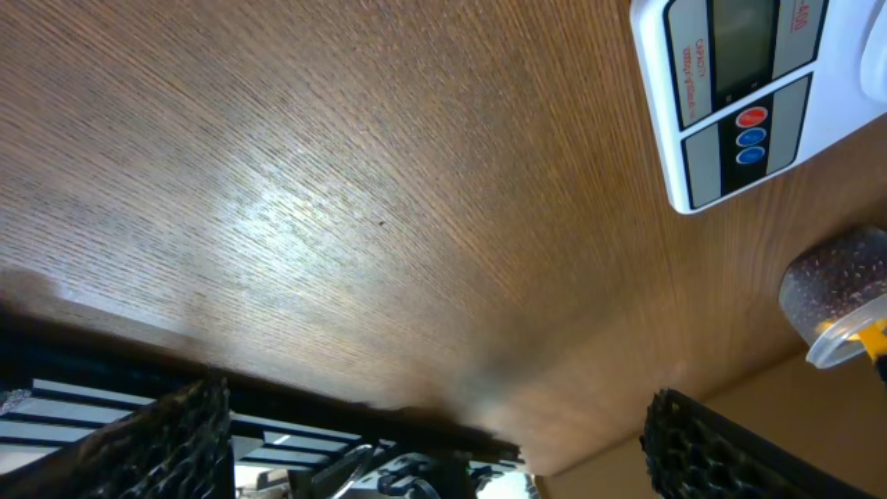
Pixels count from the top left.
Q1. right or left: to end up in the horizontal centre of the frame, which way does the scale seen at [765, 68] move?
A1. left

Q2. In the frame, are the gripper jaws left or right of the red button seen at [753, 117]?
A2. left

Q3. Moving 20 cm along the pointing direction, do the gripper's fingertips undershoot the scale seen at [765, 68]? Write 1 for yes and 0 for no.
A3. 0

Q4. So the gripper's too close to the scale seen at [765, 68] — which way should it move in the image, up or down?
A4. down

